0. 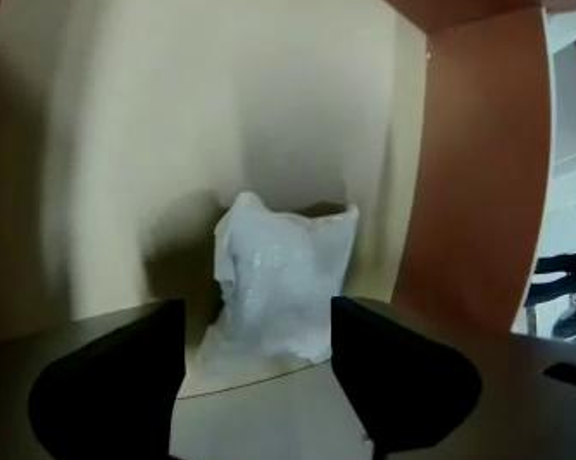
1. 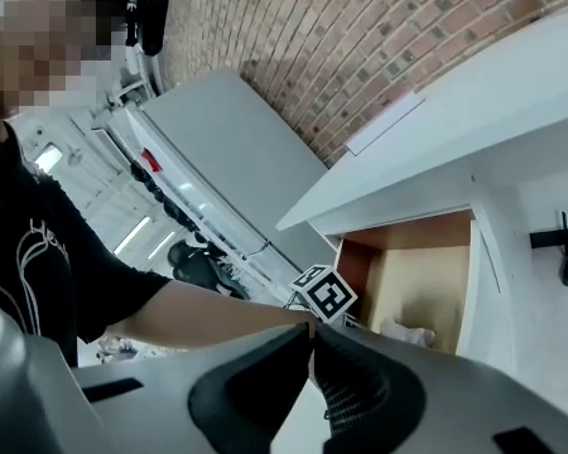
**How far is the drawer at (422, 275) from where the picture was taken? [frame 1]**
Approx. 30.6 cm.

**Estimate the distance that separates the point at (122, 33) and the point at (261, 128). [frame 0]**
Approx. 8.8 cm.

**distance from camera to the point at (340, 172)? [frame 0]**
Approx. 16.9 cm.

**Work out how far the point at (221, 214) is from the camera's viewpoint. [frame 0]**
Approx. 13.7 cm.

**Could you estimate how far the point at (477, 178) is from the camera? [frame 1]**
Approx. 12.0 cm.

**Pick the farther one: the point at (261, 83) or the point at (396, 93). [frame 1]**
The point at (261, 83).

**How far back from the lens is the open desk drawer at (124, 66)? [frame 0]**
Approx. 9.3 cm.

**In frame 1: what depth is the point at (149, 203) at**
Approx. 396.5 cm.

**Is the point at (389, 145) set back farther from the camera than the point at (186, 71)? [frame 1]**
No.

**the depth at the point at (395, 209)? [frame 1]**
Approx. 23.3 cm.

